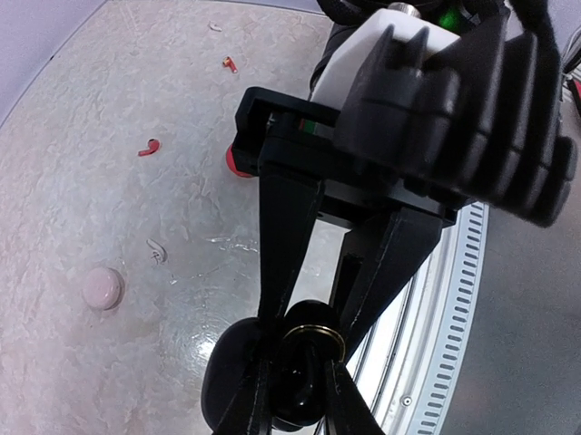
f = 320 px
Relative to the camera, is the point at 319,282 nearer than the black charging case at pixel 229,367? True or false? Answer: false
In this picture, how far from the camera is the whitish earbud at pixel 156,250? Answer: 34.3 centimeters from the camera.
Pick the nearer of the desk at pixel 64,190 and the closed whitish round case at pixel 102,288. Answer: That's the closed whitish round case.
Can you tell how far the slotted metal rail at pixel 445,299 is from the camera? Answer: That's 31.7 centimeters.
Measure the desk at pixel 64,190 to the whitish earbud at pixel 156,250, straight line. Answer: My estimate is 18.7 centimeters.
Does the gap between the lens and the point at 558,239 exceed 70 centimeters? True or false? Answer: false
